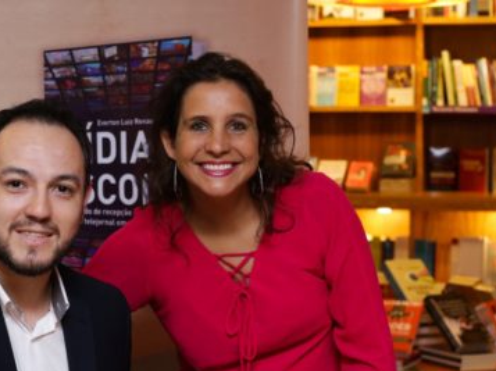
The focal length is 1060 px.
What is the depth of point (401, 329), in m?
3.902
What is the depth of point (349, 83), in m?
7.113
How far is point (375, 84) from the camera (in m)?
7.059
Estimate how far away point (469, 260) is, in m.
6.805
